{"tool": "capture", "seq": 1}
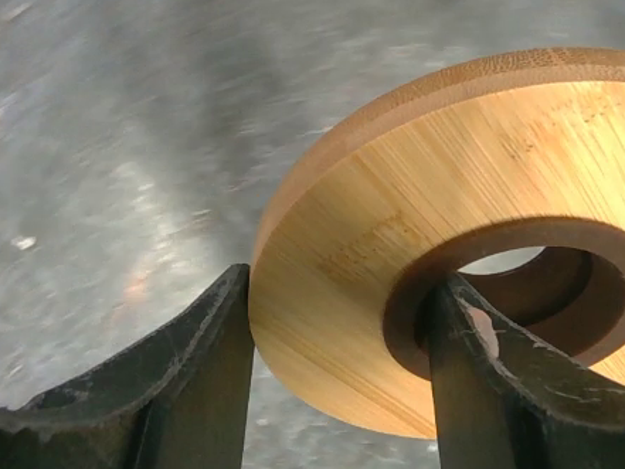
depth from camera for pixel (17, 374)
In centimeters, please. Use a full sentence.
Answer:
The distance from the camera to pixel (17, 374) is 32.3 centimetres.
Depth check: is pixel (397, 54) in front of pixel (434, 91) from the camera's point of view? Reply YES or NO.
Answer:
NO.
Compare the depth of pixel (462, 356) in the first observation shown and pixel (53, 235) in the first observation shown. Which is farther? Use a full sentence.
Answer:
Of pixel (462, 356) in the first observation shown and pixel (53, 235) in the first observation shown, the one farther from the camera is pixel (53, 235) in the first observation shown.
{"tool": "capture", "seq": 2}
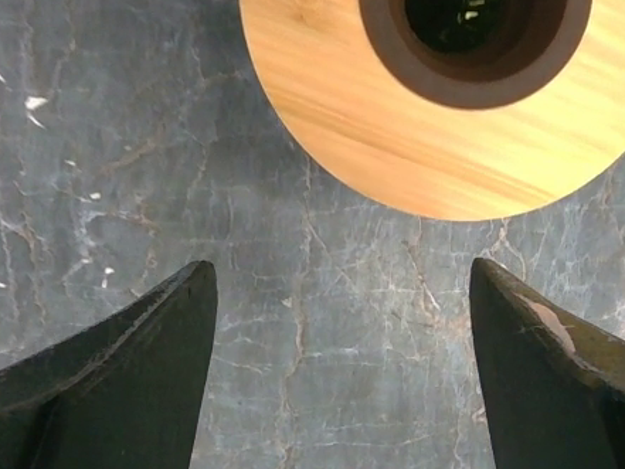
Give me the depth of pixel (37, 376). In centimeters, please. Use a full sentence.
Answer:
Looking through the camera, pixel (37, 376) is about 8.4 centimetres away.
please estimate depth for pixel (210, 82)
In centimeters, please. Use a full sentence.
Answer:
Judging by eye, pixel (210, 82) is 24.3 centimetres from the camera.
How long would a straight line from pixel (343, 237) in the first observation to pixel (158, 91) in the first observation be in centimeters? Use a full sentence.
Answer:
The direct distance between pixel (343, 237) in the first observation and pixel (158, 91) in the first observation works out to 20.9 centimetres.
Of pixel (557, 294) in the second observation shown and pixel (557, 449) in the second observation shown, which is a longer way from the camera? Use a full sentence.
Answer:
Comparing pixel (557, 294) in the second observation shown with pixel (557, 449) in the second observation shown, the object at greater depth is pixel (557, 294) in the second observation shown.
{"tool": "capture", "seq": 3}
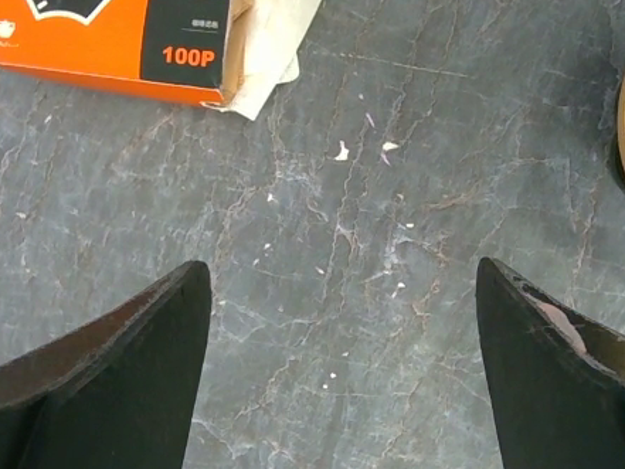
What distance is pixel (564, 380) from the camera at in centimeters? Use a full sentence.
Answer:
The camera is separated from pixel (564, 380) by 8.8 centimetres.
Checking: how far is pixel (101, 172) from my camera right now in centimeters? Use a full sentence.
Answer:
The photo places pixel (101, 172) at a depth of 35.9 centimetres.
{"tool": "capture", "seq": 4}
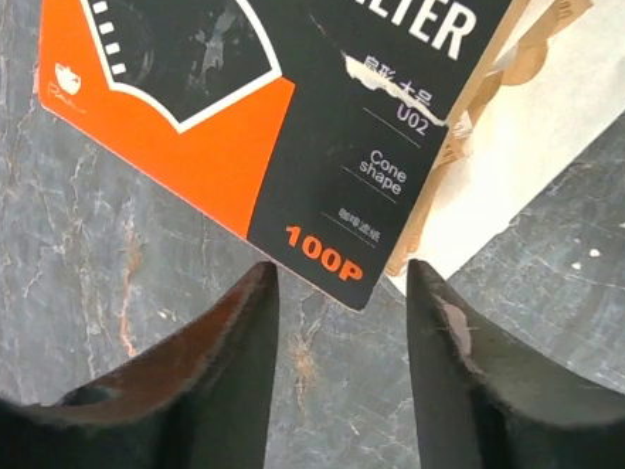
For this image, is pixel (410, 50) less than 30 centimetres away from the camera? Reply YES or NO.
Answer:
YES.
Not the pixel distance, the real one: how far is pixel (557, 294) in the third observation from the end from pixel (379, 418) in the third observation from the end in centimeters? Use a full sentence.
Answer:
The direct distance between pixel (557, 294) in the third observation from the end and pixel (379, 418) in the third observation from the end works out to 9.8 centimetres.
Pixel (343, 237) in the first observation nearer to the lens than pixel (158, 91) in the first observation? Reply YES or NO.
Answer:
YES.
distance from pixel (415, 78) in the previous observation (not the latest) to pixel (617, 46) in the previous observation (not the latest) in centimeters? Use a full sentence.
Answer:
The actual distance between pixel (415, 78) in the previous observation (not the latest) and pixel (617, 46) in the previous observation (not the latest) is close to 9.9 centimetres.
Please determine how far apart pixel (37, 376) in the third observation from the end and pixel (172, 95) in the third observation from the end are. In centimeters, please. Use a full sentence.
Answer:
The segment joining pixel (37, 376) in the third observation from the end and pixel (172, 95) in the third observation from the end has a length of 17.6 centimetres.
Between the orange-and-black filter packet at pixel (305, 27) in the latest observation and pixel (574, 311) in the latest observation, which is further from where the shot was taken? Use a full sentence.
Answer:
Between pixel (574, 311) in the latest observation and the orange-and-black filter packet at pixel (305, 27) in the latest observation, the one lying at greater depth is pixel (574, 311) in the latest observation.
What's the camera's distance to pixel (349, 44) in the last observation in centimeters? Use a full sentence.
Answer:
Pixel (349, 44) in the last observation appears at a camera distance of 14.1 centimetres.
